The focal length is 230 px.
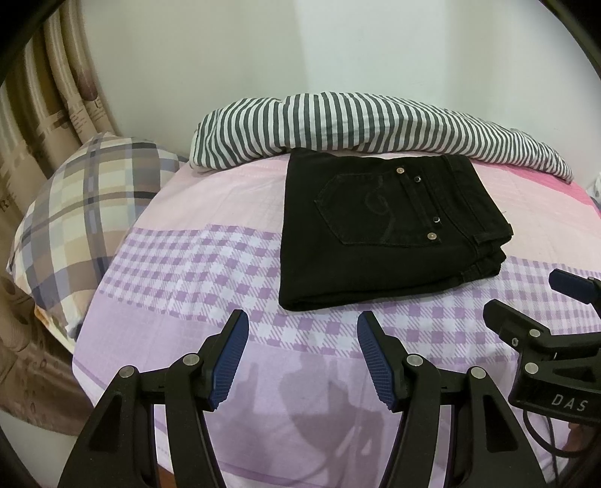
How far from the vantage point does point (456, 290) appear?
0.206 meters

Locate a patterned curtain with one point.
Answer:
[45,94]

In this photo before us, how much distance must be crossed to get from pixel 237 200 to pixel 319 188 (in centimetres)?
13.9

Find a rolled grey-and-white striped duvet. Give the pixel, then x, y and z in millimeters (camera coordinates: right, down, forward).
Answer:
[357,124], at (93, -214, 330)

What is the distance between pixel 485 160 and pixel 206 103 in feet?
2.289

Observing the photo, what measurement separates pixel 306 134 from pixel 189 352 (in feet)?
1.160

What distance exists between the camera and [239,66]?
41.5 cm

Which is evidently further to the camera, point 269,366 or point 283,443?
point 269,366

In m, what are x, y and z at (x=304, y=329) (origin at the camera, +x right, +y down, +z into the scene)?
(0.004, 0.070, 0.211)

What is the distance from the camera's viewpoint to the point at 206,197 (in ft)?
1.175

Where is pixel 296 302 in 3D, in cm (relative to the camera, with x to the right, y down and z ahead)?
(-0.4, 4.4, 20.9)

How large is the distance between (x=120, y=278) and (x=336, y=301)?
320mm

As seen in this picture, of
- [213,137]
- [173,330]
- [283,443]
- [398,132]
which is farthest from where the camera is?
[213,137]

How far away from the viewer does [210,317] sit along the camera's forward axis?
21.7cm

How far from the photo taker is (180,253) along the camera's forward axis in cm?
28.7

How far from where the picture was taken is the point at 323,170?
0.936ft

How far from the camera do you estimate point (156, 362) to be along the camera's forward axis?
197 millimetres

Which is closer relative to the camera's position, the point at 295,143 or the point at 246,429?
the point at 246,429

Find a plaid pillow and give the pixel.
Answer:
(82, 210)

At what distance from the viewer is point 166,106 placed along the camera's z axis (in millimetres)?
501
